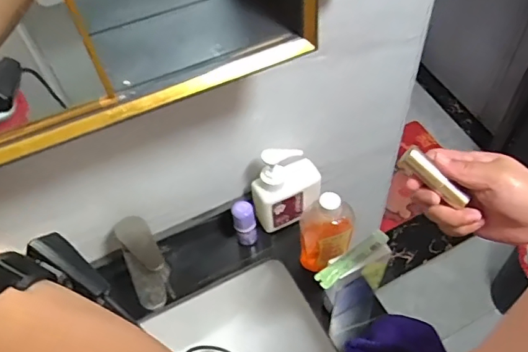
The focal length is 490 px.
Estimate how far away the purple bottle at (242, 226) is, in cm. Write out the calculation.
Opposite edges: (240, 200), (248, 246)
Actual span ≈ 7.8 cm
Apparent span = √((248 - 240)² + (246 - 200)²) = 47 px
Depth = focal length × actual span / apparent span = 490 × 7.8 / 47 = 81.3 cm
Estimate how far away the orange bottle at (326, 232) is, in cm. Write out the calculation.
Opposite edges: (324, 192), (324, 267)
Actual span ≈ 12.0 cm
Apparent span = 267 - 192 = 75 px
Depth = focal length × actual span / apparent span = 490 × 12.0 / 75 = 78.4 cm
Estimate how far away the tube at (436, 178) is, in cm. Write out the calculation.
Opposite edges: (403, 153), (465, 207)
Actual span ≈ 7.8 cm
Apparent span = √((465 - 403)² + (207 - 153)²) = 82 px
Depth = focal length × actual span / apparent span = 490 × 7.8 / 82 = 46.6 cm
